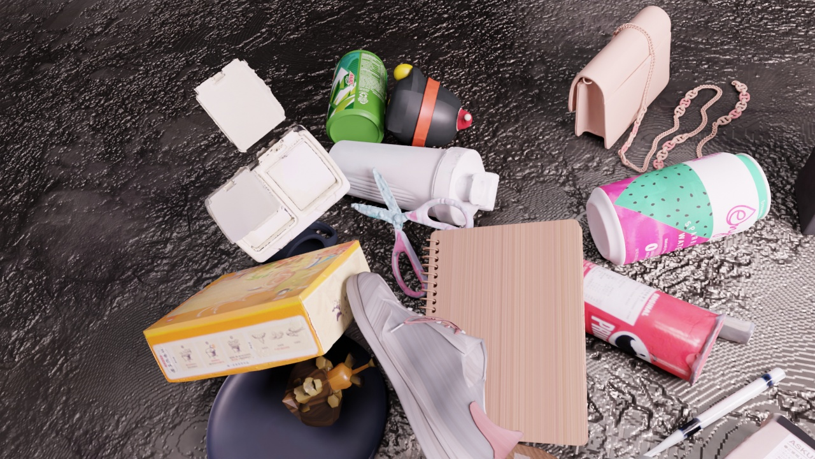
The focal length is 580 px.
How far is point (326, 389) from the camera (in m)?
0.553
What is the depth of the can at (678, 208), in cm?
62.8
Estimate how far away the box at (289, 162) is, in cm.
60.4
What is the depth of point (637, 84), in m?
0.660
